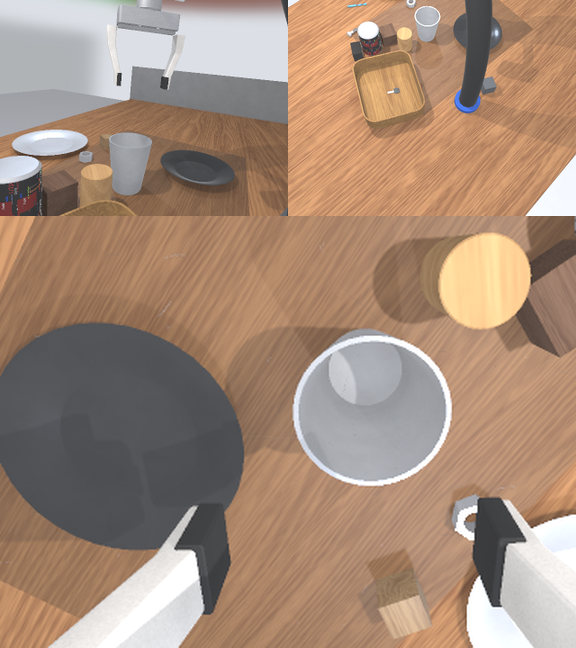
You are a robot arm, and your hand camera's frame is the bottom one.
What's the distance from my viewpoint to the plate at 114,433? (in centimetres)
About 40.7 cm.
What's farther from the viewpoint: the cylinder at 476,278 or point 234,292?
Point 234,292.
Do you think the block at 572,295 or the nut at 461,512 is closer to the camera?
The block.
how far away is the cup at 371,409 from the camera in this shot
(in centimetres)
About 36.5 cm.
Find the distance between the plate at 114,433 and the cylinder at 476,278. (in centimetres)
About 30.1 cm.
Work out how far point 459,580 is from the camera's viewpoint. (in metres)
About 0.429 m.
